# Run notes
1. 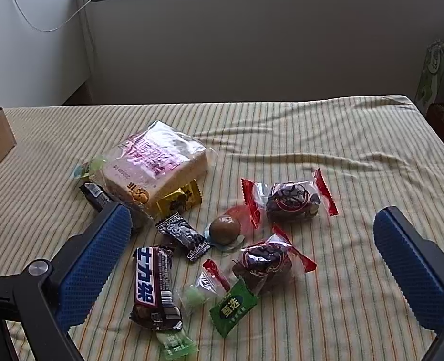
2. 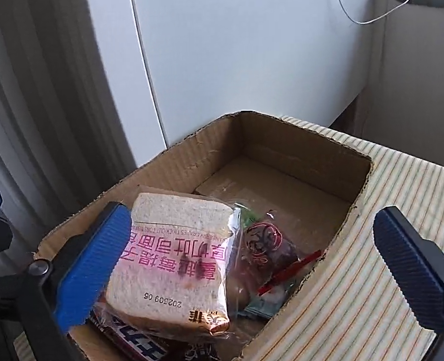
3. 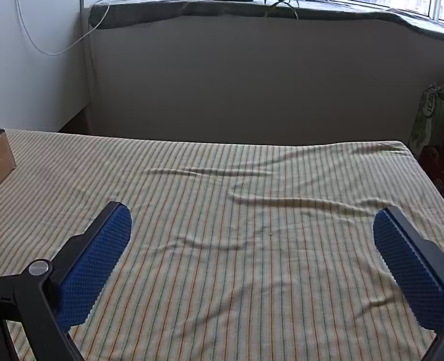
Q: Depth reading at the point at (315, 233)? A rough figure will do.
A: Roughly 318 mm.
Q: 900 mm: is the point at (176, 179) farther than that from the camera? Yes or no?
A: No.
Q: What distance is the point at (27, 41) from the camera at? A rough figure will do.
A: Somewhere near 540 mm.
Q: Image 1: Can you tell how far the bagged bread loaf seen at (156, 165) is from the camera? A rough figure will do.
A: The bagged bread loaf seen at (156, 165) sits about 299 mm away.
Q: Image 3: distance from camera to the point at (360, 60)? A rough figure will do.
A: 720 mm.
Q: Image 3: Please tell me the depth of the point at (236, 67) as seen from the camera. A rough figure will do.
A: Maybe 772 mm.
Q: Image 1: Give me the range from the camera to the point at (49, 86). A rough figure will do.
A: I'd estimate 678 mm.
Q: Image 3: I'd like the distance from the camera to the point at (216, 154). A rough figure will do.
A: That's 441 mm.
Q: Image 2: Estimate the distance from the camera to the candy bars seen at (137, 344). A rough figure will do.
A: Somewhere near 179 mm.
